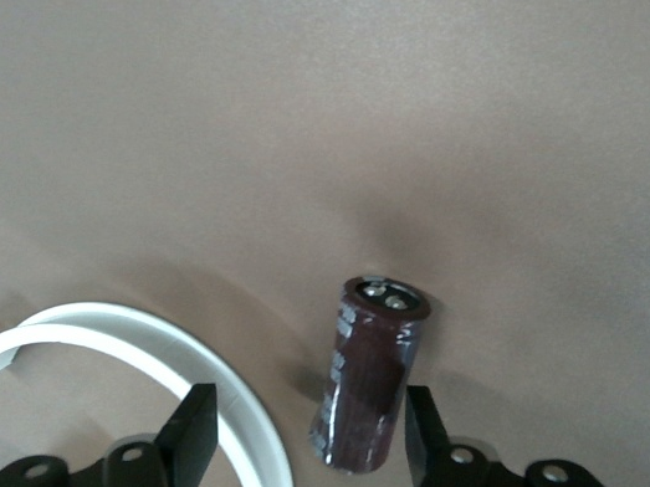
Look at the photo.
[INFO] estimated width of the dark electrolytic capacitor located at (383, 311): 24 millimeters.
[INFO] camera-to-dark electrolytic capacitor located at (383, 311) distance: 148 millimeters.
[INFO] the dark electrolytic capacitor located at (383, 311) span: 66 millimeters.
